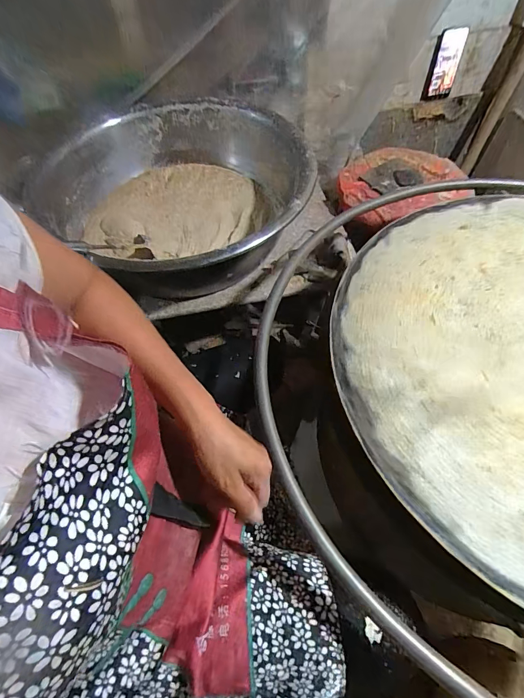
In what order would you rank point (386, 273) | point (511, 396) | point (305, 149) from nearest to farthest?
1. point (511, 396)
2. point (386, 273)
3. point (305, 149)

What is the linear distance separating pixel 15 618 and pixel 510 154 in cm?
145.3

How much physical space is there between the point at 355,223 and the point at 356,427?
2.045 feet

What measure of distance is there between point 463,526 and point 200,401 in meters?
0.298

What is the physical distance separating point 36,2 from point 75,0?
0.272 ft

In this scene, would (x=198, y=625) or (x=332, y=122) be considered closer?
(x=198, y=625)

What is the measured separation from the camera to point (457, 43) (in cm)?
99.0

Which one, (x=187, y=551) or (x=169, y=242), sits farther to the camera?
(x=169, y=242)

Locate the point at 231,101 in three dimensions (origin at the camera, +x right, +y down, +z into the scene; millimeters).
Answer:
(-77, -633, 951)

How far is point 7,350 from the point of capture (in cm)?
21.0

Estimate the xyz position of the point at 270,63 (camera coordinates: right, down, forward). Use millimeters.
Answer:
(24, -776, 1011)

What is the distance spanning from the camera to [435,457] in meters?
0.415

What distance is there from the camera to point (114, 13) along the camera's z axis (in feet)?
2.941

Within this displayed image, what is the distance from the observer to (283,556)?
1.532ft

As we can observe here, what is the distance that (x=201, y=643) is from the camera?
1.245 feet

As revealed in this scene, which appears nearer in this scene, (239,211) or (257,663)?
(257,663)

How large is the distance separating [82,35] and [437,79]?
3.126ft

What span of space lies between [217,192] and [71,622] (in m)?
0.954

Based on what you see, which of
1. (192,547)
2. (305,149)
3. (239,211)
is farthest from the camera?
(239,211)

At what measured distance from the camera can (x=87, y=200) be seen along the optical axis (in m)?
0.908

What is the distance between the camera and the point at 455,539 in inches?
14.71

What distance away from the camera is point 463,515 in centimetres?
38.5

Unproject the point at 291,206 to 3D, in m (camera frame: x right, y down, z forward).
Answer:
(0.056, -0.273, 0.710)
